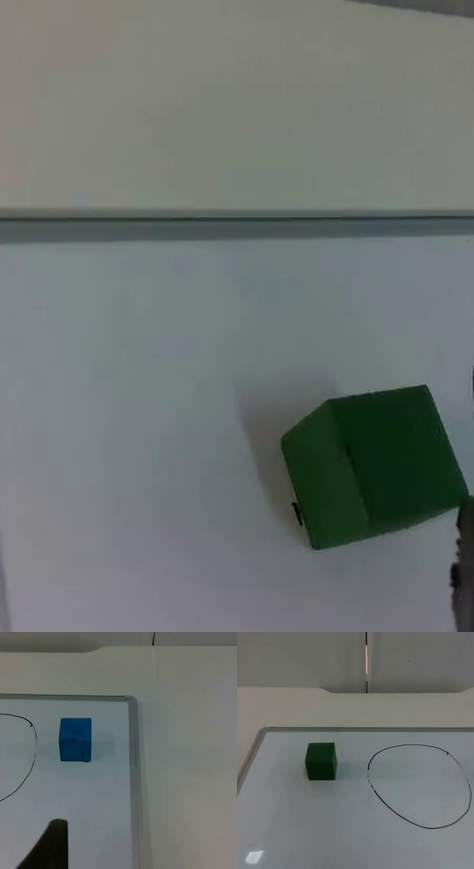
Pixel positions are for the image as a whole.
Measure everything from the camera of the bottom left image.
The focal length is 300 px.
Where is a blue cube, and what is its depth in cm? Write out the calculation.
Position in the image: (75, 740)
Edge pixels: (75, 718), (75, 761)
Size in the image = 761 - 718 = 43 px
True size: about 6.9 cm
Depth = focal length * true size / size in the image = 300 * 6.9 / 43 = 48.1 cm
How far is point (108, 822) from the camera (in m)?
0.411
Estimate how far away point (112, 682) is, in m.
0.626
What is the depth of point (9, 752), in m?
0.505
